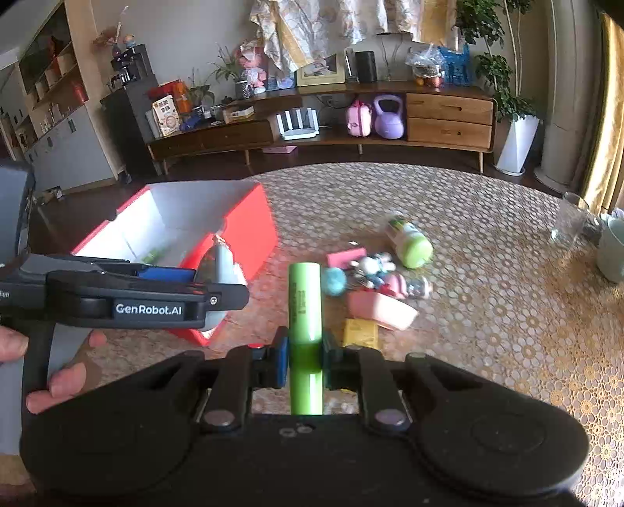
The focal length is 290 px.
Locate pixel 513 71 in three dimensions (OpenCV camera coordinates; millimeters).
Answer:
(1158, -1091, 1035)

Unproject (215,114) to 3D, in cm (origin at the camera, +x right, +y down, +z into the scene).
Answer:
(-65.7, -109.4, 183.2)

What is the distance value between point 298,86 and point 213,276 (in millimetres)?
1898

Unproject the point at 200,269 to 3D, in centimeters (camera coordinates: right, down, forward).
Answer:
(-9.0, 0.3, 23.6)

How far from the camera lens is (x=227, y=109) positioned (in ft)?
5.51

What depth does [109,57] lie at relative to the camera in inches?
65.92

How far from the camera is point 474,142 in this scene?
4.322ft

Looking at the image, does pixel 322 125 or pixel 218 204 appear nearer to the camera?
pixel 218 204

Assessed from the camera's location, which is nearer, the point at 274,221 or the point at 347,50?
the point at 274,221

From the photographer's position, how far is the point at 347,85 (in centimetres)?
151.6

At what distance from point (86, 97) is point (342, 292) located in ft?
10.15

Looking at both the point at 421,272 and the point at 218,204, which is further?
the point at 218,204

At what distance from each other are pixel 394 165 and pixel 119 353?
2.051 ft

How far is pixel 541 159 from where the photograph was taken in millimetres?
1273

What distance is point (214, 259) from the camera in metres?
0.23

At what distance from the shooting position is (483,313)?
0.970 ft

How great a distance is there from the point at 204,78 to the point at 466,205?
2.23m

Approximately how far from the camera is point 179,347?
332mm

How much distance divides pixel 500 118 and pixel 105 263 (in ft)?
5.71

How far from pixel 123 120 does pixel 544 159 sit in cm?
313.4

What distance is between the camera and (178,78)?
1.88 meters

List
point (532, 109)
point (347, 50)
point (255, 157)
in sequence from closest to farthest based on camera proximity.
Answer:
point (532, 109)
point (347, 50)
point (255, 157)

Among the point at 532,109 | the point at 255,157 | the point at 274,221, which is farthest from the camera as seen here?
the point at 255,157
